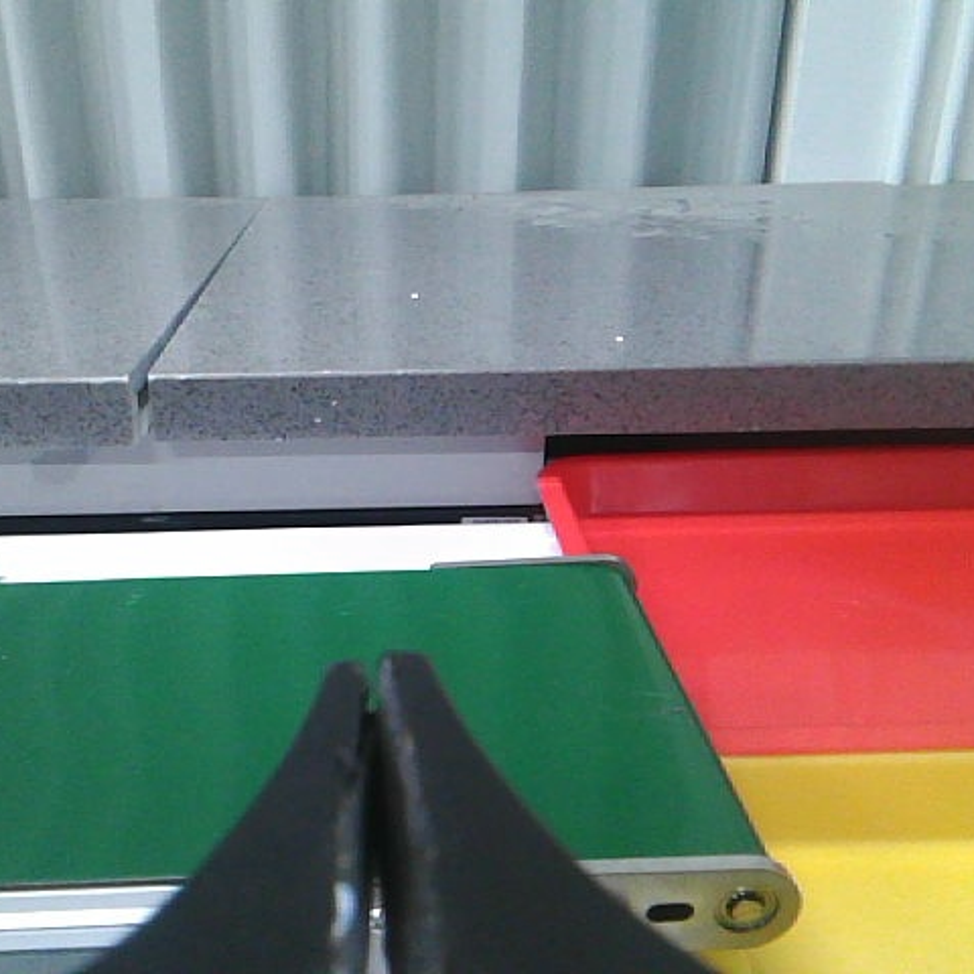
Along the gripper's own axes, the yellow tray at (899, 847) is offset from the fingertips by 17.4 cm to the right, 16.9 cm down and 17.6 cm forward.
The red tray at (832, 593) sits 43.6 cm from the gripper's fingertips.
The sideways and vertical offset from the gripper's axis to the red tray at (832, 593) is 22.0 cm to the right and 16.0 cm down.
